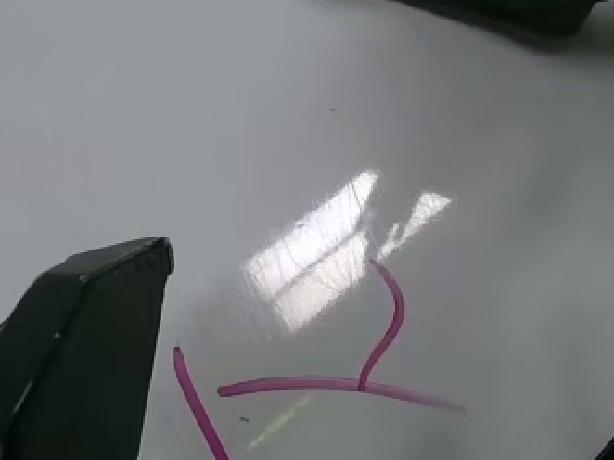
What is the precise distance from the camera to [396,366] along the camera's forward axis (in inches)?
6.41

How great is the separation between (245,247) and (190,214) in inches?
0.58

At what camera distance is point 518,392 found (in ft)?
0.530

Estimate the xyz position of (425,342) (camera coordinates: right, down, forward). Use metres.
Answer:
(0.027, 0.025, 0.165)

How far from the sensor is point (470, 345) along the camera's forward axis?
166mm

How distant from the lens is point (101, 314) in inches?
3.08

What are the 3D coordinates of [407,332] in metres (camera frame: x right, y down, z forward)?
(0.023, 0.023, 0.166)

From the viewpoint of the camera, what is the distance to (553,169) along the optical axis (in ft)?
0.617

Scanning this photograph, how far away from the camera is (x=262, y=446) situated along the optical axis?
15.3cm

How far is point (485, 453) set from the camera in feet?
0.510

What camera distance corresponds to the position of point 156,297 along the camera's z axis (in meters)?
0.102

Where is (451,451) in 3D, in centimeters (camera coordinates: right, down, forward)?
(3.1, 4.7, 15.5)

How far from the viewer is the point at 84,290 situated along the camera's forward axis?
0.250ft

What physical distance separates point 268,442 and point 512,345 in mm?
59
